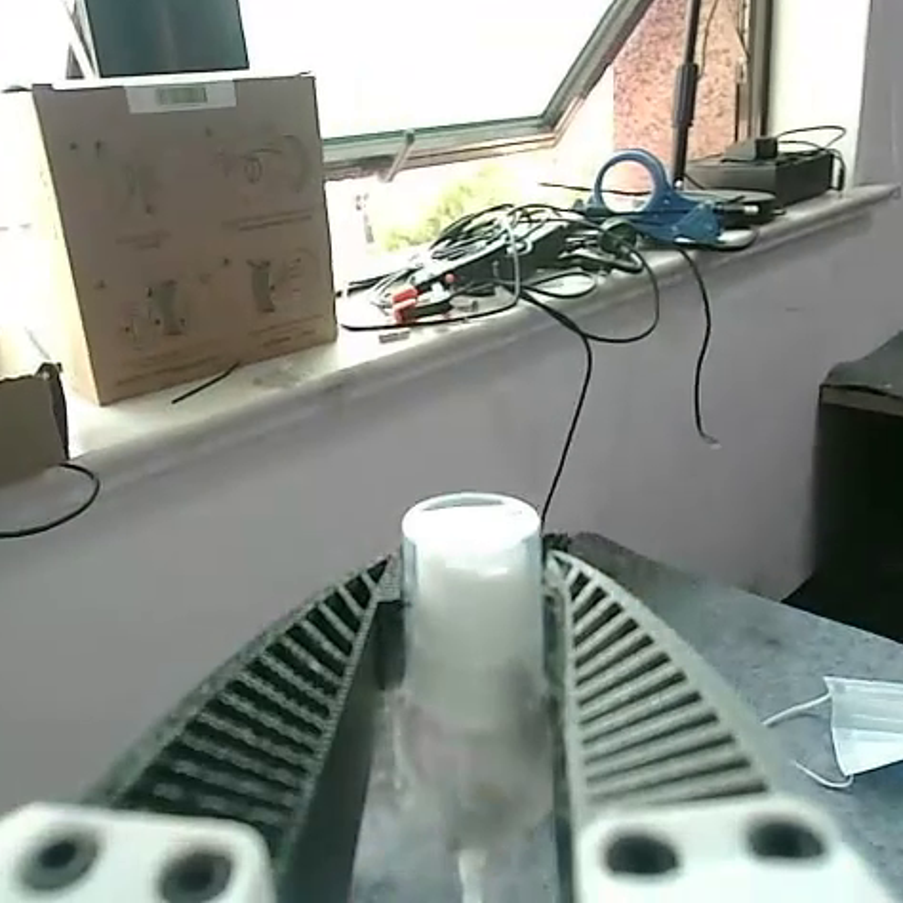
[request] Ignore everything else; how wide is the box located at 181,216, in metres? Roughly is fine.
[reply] Close to 0.18 metres.
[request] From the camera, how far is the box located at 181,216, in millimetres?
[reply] Depth: 534 millimetres.
